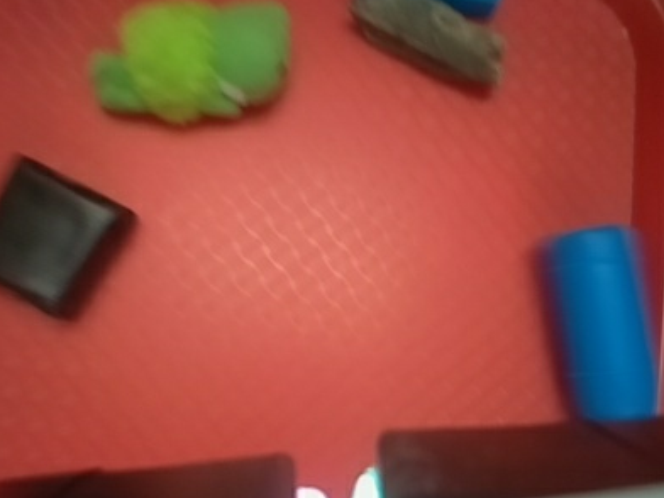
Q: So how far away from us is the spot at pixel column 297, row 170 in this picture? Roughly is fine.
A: That's 9 inches.
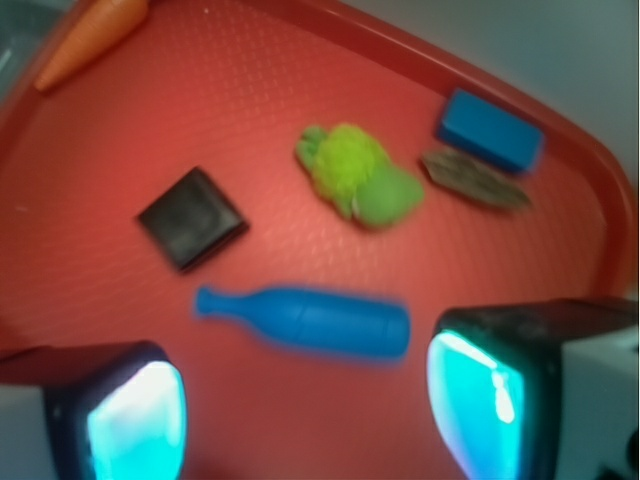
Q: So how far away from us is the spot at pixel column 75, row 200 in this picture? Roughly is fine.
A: That's 8 inches.
